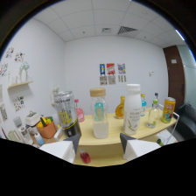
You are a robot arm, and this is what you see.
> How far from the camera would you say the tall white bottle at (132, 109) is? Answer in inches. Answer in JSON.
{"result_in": 7.1}
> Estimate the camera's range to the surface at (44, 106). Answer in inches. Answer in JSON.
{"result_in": 40.2}
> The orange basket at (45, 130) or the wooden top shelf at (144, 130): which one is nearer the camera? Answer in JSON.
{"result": "wooden top shelf"}
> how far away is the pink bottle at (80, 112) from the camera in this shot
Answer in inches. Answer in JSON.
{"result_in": 12.0}
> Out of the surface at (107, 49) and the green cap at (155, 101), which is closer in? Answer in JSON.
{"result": "green cap at (155, 101)"}
